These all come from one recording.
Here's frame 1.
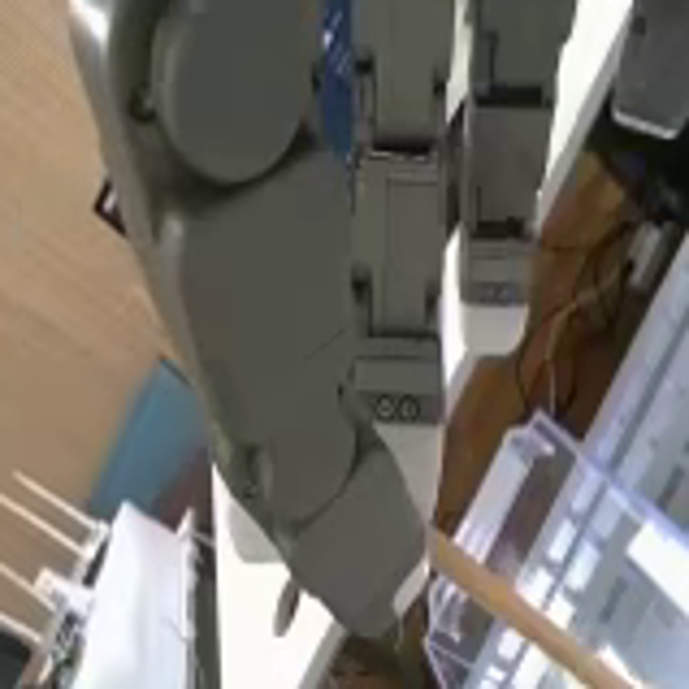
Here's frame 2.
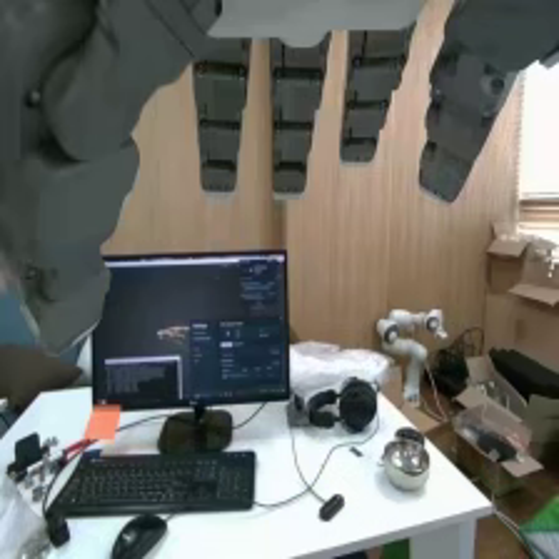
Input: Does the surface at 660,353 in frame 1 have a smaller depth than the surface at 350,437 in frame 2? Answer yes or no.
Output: yes
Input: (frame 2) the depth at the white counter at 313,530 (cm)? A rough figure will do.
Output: approx. 70 cm
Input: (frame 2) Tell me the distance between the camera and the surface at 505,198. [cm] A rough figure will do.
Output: approx. 314 cm
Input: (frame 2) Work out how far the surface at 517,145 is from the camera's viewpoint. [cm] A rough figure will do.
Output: approx. 312 cm
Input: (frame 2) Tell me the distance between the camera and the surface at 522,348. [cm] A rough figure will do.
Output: approx. 283 cm
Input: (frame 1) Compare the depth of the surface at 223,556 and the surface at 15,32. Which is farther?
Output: the surface at 15,32
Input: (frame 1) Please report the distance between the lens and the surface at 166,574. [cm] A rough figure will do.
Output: approx. 115 cm
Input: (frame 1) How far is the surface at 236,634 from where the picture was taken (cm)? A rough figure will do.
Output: approx. 84 cm
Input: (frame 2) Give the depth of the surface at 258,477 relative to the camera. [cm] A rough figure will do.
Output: approx. 84 cm
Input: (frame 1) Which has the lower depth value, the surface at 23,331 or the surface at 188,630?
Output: the surface at 188,630
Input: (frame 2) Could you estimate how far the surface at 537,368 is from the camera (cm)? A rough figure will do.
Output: approx. 221 cm
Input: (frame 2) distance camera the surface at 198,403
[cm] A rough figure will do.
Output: approx. 95 cm
